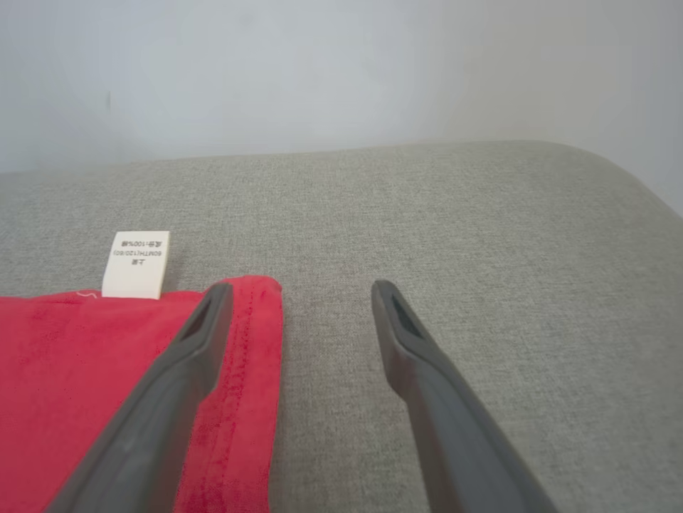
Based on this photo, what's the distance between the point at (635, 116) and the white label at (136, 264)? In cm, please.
53.7 cm
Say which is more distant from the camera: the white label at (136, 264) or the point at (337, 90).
the point at (337, 90)
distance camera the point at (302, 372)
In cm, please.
13.5 cm
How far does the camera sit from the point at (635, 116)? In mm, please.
427 mm
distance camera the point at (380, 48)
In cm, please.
35.9 cm
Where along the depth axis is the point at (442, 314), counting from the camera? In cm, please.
16.1 cm
